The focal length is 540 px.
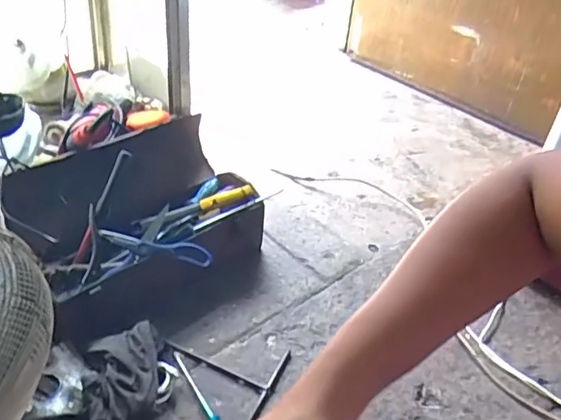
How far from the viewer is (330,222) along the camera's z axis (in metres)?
1.241

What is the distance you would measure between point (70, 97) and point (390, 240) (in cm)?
74.1

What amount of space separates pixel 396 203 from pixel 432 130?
1.201 feet

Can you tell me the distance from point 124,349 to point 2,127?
372 mm

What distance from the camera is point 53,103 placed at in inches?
48.21

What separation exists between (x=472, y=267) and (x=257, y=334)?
640mm

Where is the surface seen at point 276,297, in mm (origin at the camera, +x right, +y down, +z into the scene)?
(-8, 167, 1037)

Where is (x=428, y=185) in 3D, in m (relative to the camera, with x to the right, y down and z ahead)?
(0.374, -0.063, 1.383)

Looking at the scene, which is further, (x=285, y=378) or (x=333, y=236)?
(x=333, y=236)

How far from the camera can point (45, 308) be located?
55.2 cm

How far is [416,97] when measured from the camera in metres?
1.703

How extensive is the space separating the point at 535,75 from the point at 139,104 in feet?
3.419

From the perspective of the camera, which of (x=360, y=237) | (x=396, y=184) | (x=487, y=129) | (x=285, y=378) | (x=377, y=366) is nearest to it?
(x=377, y=366)

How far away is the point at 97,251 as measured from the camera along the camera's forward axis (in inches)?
37.43

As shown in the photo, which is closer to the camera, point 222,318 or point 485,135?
point 222,318

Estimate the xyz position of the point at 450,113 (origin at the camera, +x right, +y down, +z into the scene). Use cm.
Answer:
(50.4, -28.8, 162.3)

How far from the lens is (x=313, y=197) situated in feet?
4.206

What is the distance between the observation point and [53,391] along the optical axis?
80.5 cm

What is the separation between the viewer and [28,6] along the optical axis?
3.300ft

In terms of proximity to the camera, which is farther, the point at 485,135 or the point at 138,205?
the point at 485,135

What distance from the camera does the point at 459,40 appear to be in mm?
1507

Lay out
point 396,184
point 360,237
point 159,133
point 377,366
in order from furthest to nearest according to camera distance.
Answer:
point 396,184
point 360,237
point 159,133
point 377,366

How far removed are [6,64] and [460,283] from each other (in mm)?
1062
